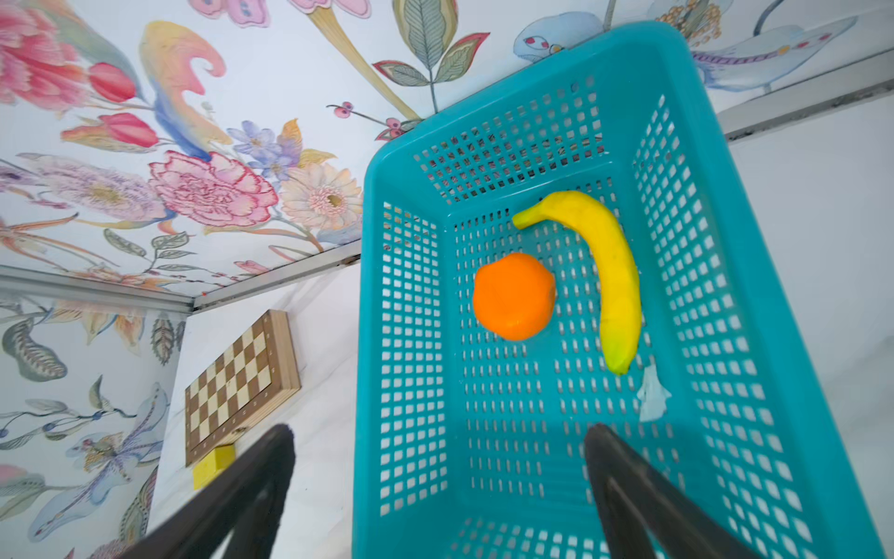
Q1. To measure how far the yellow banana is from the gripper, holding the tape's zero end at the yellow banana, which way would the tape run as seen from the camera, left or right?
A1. Left

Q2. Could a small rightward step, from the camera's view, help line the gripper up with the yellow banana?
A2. Yes

